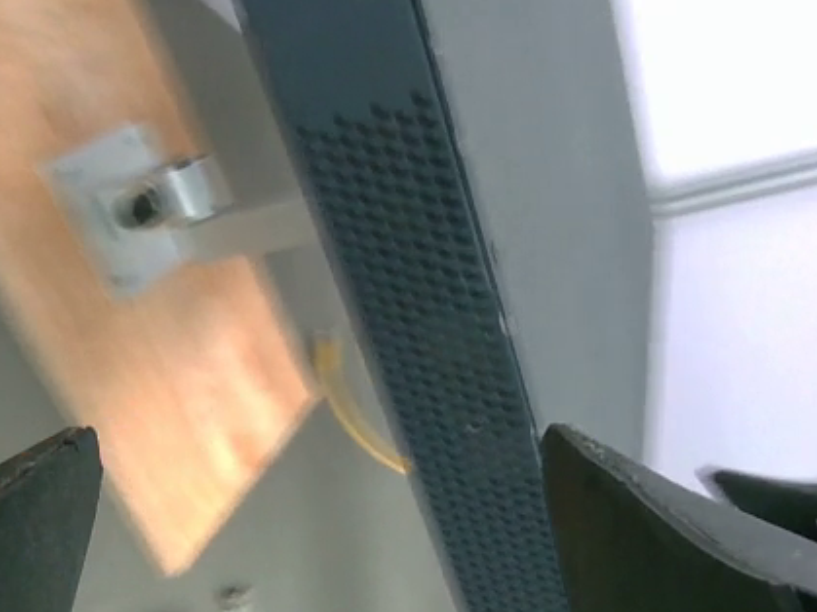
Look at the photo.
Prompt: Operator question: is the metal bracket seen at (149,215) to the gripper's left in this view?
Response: yes

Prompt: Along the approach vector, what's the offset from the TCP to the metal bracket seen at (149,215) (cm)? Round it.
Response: Roughly 28 centimeters.

